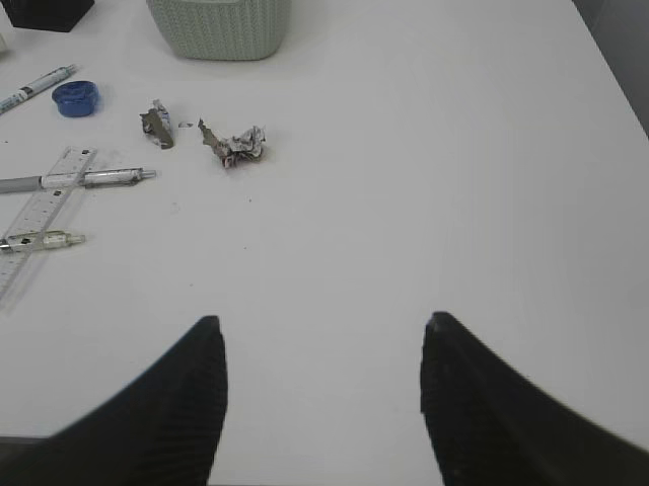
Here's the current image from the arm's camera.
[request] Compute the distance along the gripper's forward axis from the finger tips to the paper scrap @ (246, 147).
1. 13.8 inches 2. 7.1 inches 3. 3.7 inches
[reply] 1
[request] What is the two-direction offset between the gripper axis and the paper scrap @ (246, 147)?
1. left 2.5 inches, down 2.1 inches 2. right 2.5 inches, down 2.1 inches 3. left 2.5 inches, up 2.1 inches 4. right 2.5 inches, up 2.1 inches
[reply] 1
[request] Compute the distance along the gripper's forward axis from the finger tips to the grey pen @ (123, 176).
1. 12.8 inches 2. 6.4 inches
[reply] 1
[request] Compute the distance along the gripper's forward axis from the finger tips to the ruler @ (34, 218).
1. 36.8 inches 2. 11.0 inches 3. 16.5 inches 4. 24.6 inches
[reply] 2
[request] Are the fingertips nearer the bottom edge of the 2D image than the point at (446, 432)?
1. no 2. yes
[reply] 1
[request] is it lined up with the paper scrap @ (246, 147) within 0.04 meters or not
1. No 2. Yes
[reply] 1
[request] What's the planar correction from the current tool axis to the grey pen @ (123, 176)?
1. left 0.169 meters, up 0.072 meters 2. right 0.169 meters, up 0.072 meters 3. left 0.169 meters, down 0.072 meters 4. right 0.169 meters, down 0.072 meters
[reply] 3
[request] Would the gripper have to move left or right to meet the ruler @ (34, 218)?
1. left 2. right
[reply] 1
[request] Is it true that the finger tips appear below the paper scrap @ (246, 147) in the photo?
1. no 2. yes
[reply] 2
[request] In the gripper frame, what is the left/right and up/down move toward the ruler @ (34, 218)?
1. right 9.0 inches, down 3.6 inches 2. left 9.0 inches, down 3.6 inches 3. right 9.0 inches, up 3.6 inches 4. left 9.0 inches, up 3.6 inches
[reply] 2
